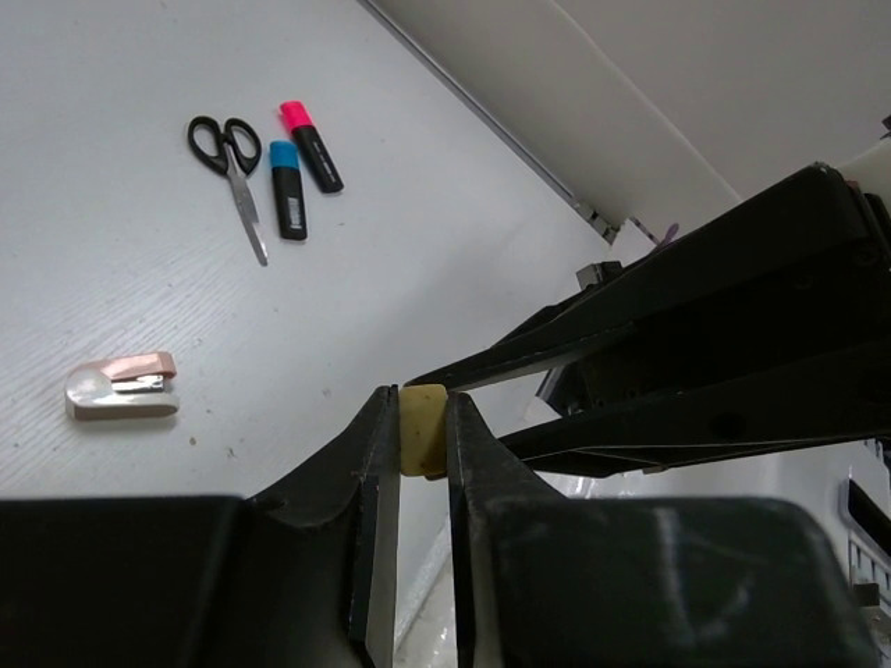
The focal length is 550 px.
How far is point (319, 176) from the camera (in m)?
0.536
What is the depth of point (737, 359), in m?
0.139
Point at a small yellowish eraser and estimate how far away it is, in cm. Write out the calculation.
Position in the image: (422, 402)
Edges: (423, 386), (423, 475)
Apparent span = 475 - 386 = 89 px
True span ≈ 2.2 cm
Distance = focal length * true span / apparent span = 550 * 2.2 / 89 = 13.6 cm
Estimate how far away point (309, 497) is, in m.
0.076
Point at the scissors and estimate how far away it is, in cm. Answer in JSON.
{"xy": [220, 160], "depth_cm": 48.6}
